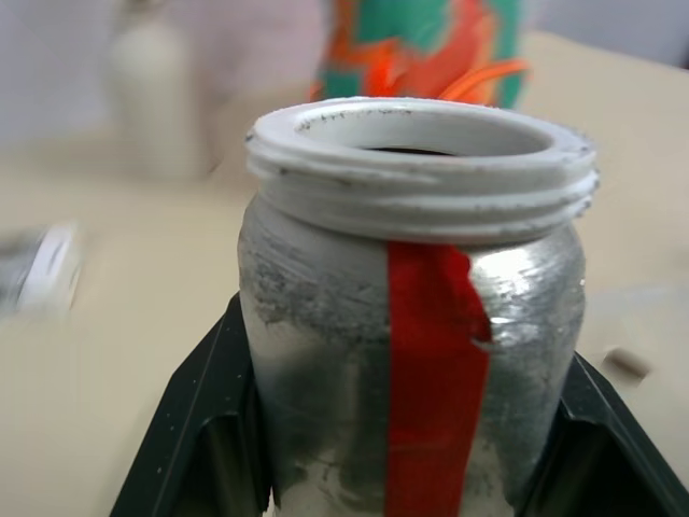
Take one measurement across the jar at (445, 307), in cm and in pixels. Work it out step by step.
Actual size ≈ 4.9 cm
Edge pixels: (242, 307), (582, 307)
Size in pixels = 582 - 242 = 340 px
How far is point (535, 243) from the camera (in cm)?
5.7
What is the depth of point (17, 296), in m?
0.264
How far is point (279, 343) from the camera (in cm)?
5.7
